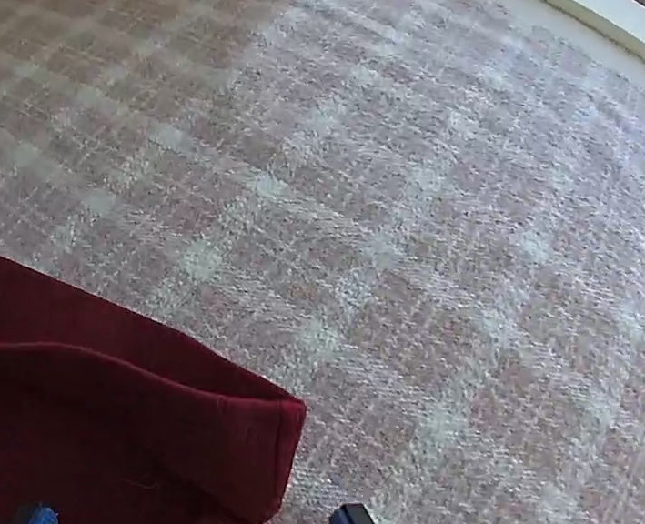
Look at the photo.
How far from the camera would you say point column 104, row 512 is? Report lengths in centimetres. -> 13.7 cm
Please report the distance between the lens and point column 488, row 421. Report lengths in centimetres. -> 16.9 cm
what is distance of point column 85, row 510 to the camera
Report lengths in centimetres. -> 13.7 cm
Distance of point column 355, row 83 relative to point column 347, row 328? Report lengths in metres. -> 0.119 m
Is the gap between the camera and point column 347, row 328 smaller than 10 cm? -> No
